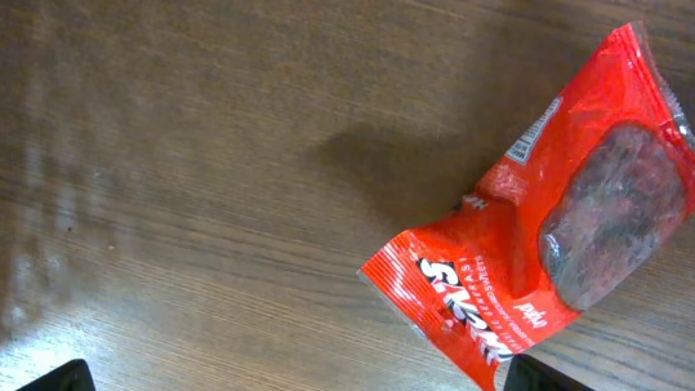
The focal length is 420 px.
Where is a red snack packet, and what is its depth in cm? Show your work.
Position in the image: (491, 275)
Opposite edges: (506, 155), (624, 276)
Apparent span = √((624 - 506)² + (276 - 155)²) = 169 px
Physical span ≈ 7.3 cm
Depth = focal length × physical span / apparent span = 420 × 7.3 / 169 = 18.1 cm
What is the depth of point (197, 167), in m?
0.243
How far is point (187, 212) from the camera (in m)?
0.250
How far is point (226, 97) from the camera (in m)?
0.232
